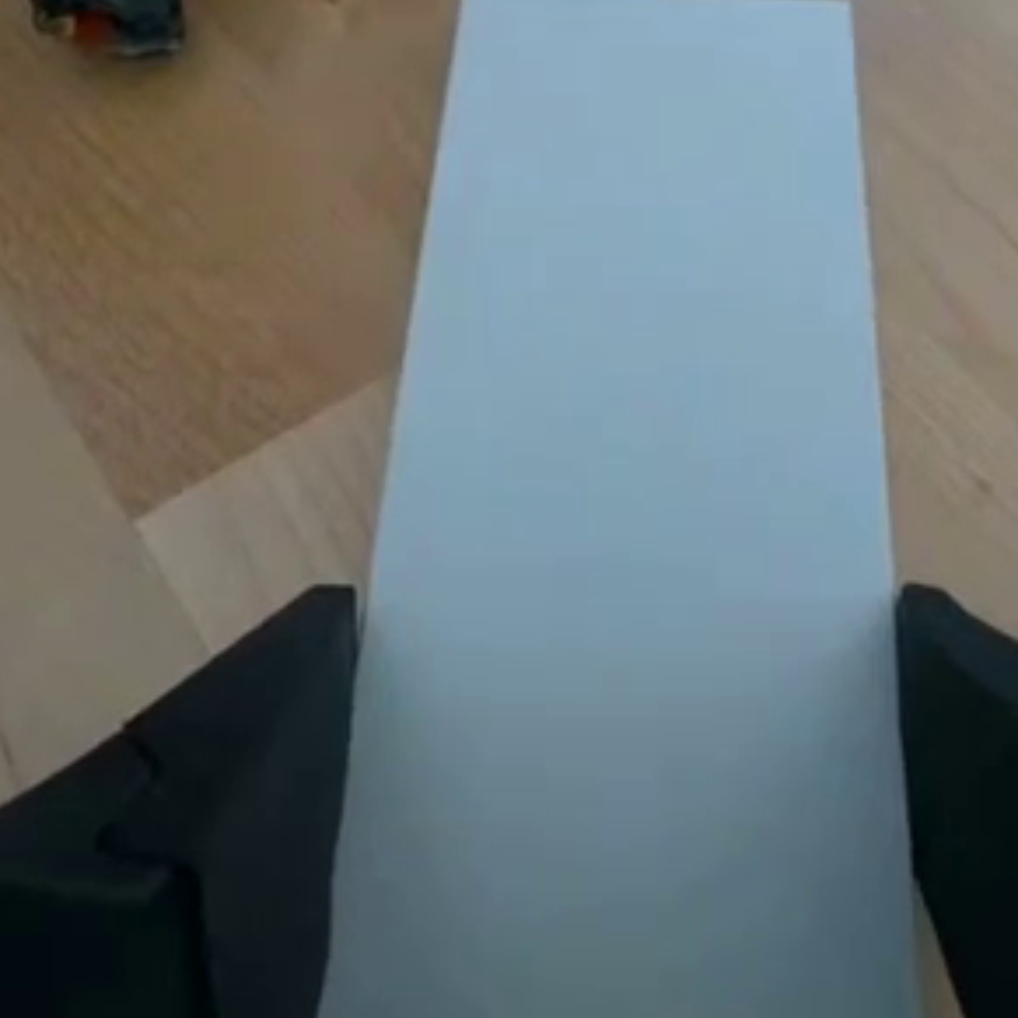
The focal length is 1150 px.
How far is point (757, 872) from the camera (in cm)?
9.7
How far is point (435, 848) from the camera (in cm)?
9.8
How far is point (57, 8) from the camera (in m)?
0.144
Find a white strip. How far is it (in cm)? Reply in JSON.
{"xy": [624, 865], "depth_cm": 9.7}
